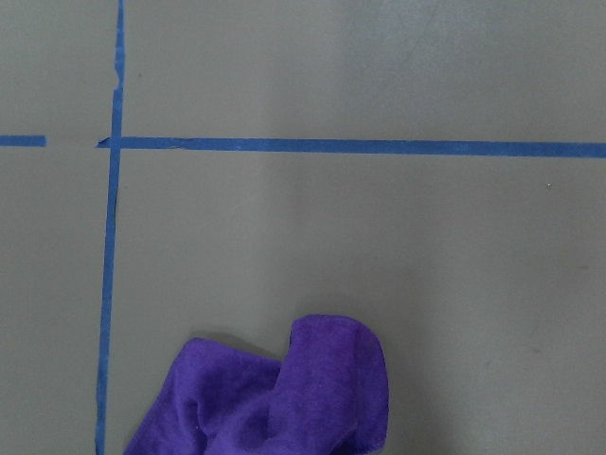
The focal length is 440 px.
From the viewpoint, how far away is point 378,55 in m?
0.32

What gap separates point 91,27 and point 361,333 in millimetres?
339

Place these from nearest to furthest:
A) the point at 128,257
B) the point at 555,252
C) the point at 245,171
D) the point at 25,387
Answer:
the point at 555,252 < the point at 245,171 < the point at 128,257 < the point at 25,387

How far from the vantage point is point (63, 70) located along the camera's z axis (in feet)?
1.25

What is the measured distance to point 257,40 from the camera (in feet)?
1.12

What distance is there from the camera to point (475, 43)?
1.003 feet

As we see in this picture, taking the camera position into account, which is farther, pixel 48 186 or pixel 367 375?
pixel 48 186

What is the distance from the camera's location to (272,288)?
0.34 meters

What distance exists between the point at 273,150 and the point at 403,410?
8.57 inches

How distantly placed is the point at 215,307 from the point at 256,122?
0.494ft

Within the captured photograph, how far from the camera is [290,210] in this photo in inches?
13.28

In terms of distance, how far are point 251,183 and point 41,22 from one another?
0.806ft

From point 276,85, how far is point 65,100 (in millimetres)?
192

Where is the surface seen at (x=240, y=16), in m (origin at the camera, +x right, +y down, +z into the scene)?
(-0.050, -0.165, 0.345)

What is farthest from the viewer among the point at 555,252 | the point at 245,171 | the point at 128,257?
the point at 128,257

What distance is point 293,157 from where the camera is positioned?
336 millimetres

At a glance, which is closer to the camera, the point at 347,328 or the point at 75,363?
the point at 347,328

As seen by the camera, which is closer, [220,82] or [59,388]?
[220,82]

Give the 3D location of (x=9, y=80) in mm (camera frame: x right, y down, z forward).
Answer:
(-267, -132, 395)

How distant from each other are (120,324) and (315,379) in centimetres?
18.6

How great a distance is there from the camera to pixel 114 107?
371 mm

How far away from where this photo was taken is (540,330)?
0.30 meters

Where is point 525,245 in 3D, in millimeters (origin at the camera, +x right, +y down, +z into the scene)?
(152, 13, 300)
